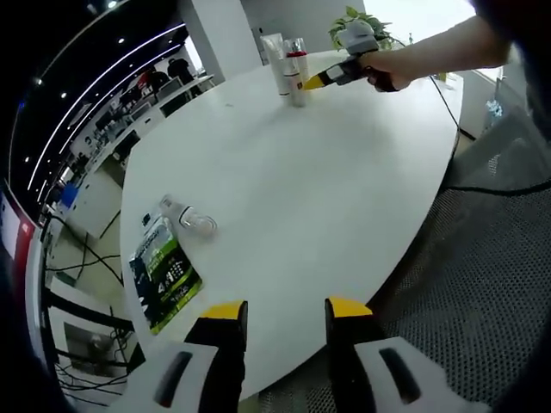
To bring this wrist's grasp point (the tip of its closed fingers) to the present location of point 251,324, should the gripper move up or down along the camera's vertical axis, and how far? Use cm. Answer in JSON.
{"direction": "down", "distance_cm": 4.9}

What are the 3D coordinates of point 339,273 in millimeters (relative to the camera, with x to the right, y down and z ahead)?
(51, 51, 156)

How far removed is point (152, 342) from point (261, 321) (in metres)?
0.163

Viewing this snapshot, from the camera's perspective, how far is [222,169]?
0.283m

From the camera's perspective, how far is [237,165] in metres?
0.278

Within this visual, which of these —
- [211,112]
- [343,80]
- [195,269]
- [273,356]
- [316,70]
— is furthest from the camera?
[316,70]

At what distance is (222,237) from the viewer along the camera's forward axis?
0.208 meters

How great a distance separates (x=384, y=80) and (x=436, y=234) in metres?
0.282

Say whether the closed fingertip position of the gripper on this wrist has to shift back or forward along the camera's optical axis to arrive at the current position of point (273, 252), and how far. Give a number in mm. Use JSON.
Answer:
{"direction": "forward", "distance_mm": 59}

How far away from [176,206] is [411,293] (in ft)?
0.970

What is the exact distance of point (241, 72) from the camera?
6.782ft

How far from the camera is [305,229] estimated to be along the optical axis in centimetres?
18.9

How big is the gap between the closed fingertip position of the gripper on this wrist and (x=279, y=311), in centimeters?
4.3

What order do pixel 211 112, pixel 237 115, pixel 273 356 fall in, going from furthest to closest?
pixel 211 112, pixel 237 115, pixel 273 356

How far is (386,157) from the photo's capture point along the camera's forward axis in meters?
0.219

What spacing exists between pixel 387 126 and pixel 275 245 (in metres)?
0.283

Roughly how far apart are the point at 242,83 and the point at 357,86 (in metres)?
0.535

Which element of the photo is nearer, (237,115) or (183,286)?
(183,286)

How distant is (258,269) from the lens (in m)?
0.176

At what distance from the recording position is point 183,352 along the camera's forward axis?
2.00 inches

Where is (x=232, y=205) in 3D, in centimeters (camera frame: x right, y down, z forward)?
(-6.7, -1.6, 23.2)

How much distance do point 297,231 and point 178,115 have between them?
84.9 cm

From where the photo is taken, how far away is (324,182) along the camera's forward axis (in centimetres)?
21.7

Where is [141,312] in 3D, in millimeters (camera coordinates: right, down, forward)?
(-202, 135, 171)

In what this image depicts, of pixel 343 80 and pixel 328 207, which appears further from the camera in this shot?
pixel 343 80

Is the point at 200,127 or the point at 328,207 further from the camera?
the point at 200,127

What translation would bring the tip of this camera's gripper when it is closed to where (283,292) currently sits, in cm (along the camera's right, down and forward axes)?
(0.2, 1.9, 3.4)
